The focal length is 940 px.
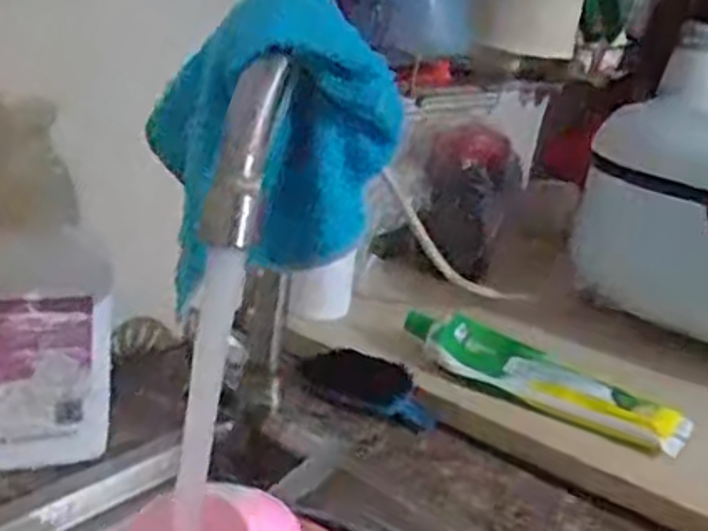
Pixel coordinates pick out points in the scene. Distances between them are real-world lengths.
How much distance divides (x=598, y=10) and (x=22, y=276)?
26.02 inches

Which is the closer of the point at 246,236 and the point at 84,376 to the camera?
the point at 246,236

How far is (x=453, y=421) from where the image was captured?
0.614 m

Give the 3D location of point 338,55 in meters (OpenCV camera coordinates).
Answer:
(-0.006, -0.083, 0.373)

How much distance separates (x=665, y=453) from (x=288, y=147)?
1.064 feet

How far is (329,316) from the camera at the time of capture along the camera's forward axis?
2.316 feet

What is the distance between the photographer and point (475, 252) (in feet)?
2.682

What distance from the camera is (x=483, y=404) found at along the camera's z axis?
61.8 cm

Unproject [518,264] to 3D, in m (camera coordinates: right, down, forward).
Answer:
(0.143, -0.001, 0.822)

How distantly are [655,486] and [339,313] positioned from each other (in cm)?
26.0

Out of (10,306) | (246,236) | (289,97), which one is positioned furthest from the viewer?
(10,306)

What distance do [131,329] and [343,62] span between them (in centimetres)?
31.7

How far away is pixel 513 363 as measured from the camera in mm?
640

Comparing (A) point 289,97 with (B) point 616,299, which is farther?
(B) point 616,299

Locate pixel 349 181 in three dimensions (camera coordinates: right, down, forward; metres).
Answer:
(-0.002, -0.036, 0.406)

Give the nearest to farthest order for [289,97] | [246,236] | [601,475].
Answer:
1. [246,236]
2. [289,97]
3. [601,475]

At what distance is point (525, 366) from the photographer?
63.6 centimetres

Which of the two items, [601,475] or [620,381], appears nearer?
[601,475]

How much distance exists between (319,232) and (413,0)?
16.08 inches

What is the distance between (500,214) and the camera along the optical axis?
2.661 feet

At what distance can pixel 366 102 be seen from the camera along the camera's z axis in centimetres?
38.5

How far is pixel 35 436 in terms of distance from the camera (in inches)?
19.96

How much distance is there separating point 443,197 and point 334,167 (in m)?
0.411
